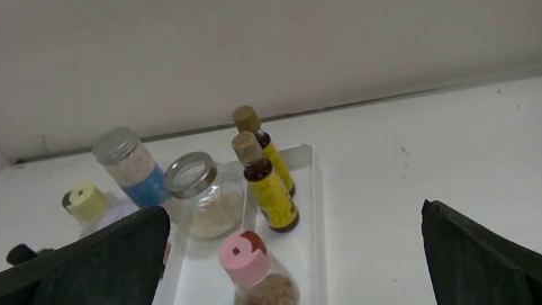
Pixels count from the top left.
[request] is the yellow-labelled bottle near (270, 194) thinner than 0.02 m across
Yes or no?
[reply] No.
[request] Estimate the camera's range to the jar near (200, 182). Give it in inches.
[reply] 21.3 in.
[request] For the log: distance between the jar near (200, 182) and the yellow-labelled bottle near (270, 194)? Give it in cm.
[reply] 8.7 cm.
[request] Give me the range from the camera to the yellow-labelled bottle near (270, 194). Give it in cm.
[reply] 53.5 cm.
